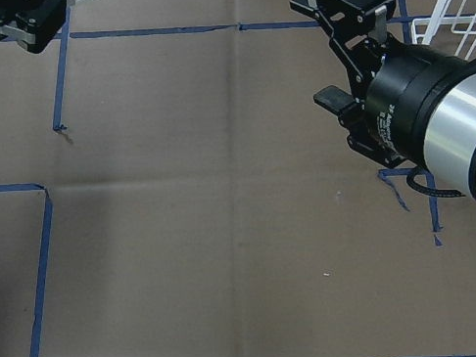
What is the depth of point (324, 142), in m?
0.900
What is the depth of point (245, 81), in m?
0.947
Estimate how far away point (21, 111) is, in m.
0.946
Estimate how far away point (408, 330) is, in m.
0.793
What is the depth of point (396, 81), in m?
0.447
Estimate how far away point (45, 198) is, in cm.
89.0
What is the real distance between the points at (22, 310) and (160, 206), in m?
0.210
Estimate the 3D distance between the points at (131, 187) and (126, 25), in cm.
25.7
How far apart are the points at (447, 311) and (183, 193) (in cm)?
35.1
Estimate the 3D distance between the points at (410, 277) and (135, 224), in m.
0.345
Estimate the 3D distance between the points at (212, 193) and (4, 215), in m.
0.269
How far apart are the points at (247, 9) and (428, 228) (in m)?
0.409
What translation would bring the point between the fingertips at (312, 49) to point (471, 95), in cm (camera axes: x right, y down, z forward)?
7.1, 6.2, -17.0
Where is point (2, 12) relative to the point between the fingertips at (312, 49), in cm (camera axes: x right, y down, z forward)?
-24.9, -2.2, -3.7
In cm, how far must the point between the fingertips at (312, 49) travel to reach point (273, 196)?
32.1
